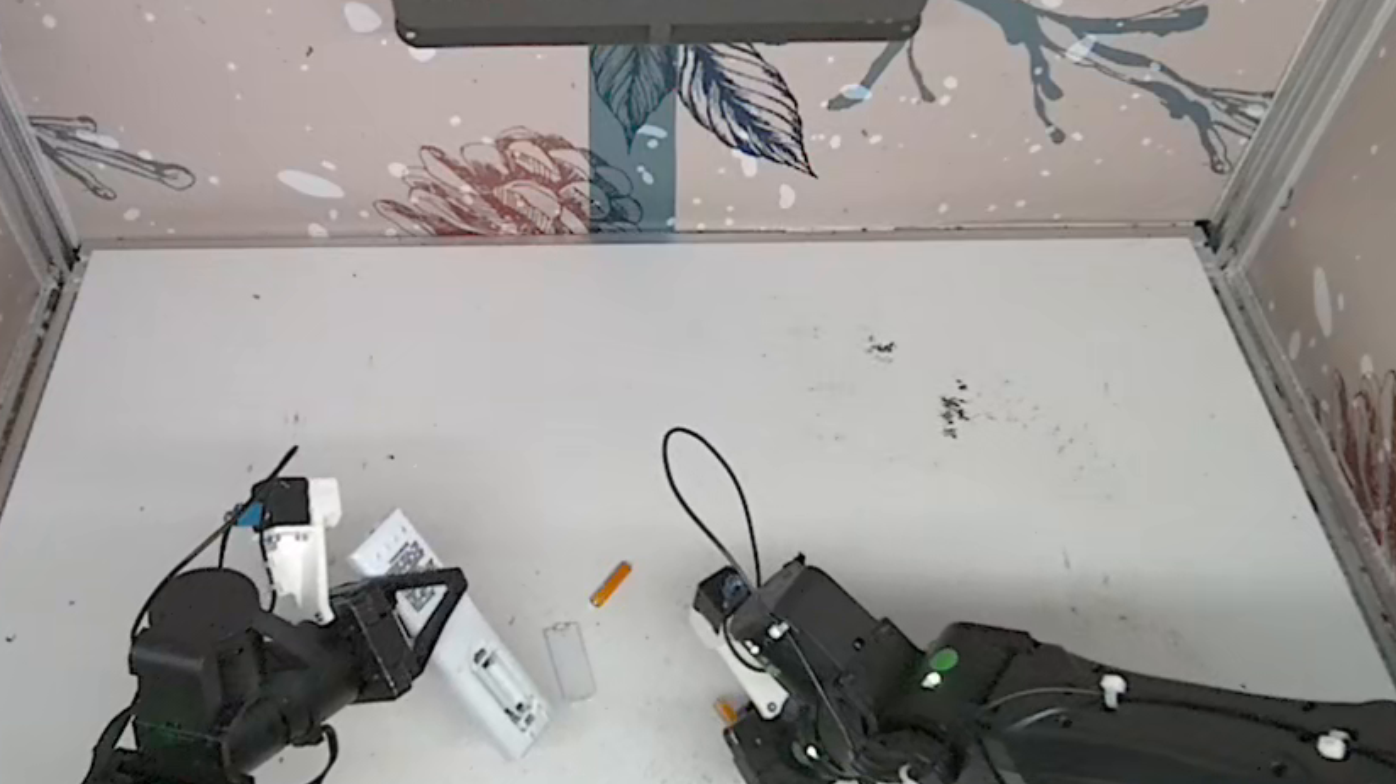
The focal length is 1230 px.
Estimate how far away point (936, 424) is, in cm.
110.2
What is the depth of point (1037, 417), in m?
1.10
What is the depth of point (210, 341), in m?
1.19
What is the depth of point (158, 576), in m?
0.61
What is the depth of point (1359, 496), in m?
1.08
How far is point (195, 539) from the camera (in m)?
0.61
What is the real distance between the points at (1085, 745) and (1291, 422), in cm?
73.6
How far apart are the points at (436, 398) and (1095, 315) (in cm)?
63.6
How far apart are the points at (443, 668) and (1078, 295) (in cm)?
74.0
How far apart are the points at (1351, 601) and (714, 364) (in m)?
0.55
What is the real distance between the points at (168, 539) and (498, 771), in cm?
38.8
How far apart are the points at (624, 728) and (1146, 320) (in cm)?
65.4
